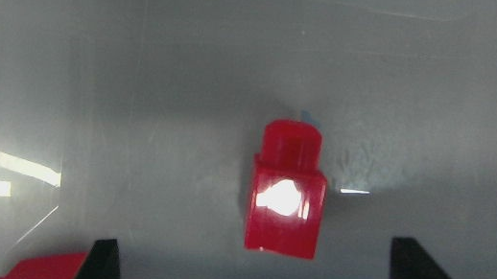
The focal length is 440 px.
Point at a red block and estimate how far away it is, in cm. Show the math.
Position in the image: (289, 184)
Endpoints: (279, 252), (298, 122)
Size in pixels = √((298 - 279)² + (252 - 122)²) = 131 px
Physical size ≈ 5.9 cm
Distance = focal length · physical size / size in pixels = 440 · 5.9 / 131 = 19.8 cm
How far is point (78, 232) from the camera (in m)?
0.233
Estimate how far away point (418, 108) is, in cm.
22.2
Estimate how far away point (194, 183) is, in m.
0.229
